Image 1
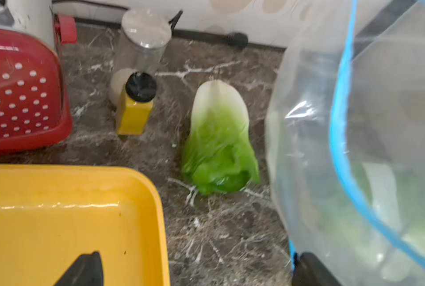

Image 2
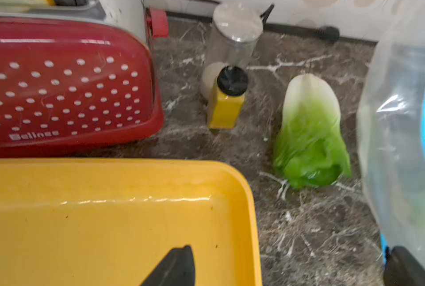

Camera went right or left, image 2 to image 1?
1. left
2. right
2
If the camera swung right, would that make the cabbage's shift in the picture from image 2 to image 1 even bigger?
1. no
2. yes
2
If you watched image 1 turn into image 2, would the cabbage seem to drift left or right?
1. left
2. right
2
